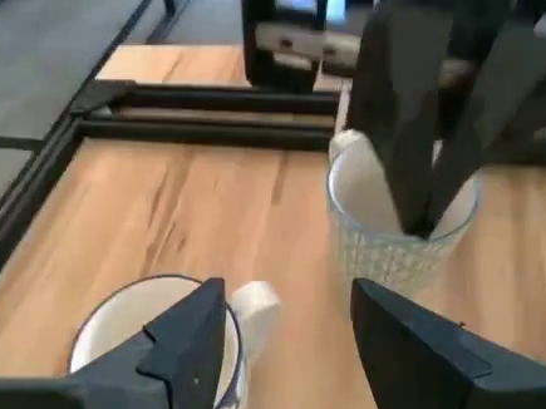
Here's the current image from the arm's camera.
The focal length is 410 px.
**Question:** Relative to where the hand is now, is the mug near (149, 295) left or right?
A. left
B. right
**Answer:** A. left

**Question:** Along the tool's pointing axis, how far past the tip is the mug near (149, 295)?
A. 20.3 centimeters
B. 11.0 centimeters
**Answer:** B. 11.0 centimeters

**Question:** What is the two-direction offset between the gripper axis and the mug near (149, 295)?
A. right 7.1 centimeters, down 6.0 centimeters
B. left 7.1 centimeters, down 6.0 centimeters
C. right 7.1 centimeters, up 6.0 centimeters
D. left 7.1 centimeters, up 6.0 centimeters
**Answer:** B. left 7.1 centimeters, down 6.0 centimeters

